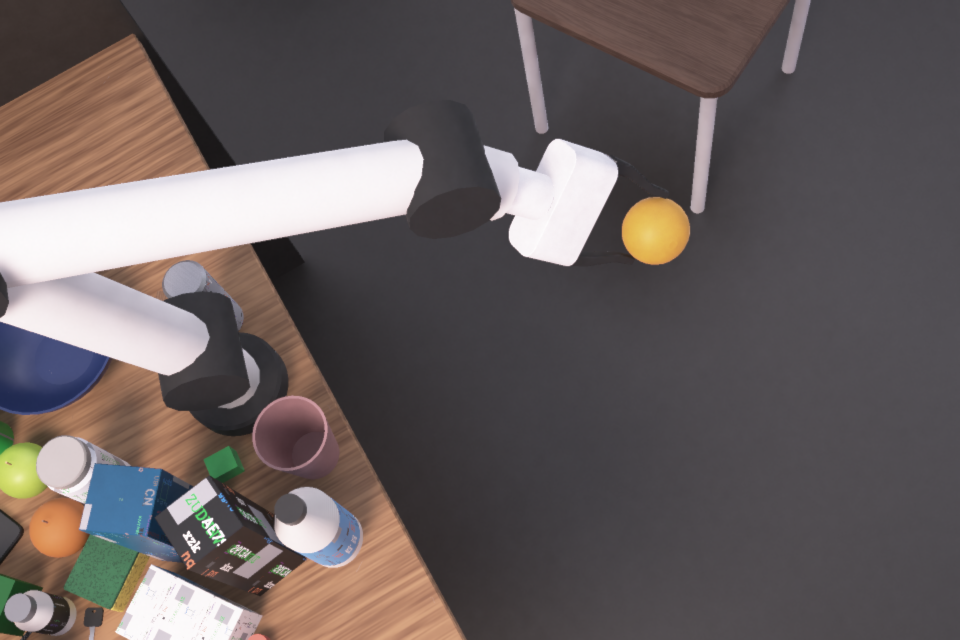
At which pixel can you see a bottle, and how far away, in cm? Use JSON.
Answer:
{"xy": [41, 612], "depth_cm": 119.3}

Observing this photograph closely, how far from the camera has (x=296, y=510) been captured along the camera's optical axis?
1.08 meters

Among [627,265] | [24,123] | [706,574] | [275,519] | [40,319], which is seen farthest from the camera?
[627,265]

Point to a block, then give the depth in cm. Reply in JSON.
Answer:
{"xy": [224, 464], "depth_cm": 127.2}

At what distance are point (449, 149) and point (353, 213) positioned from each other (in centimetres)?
11.0

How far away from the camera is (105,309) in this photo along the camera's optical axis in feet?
3.36

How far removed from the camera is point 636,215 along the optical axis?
1.22m

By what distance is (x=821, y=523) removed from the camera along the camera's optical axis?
1974 millimetres

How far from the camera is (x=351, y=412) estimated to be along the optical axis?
217.5 cm

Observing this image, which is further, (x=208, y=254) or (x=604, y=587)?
(x=604, y=587)

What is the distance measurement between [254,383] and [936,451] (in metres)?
1.32

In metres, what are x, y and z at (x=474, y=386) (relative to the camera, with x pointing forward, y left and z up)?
(2.159, 0.011, -0.132)

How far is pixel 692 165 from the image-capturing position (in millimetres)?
2265

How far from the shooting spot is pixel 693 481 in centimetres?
203.3

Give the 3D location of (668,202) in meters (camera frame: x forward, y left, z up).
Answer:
(1.224, -0.212, 0.132)

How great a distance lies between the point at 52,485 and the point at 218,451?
18.6 cm

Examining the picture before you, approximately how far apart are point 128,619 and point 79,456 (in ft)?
0.61

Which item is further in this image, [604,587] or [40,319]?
[604,587]

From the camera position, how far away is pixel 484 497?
2.08m
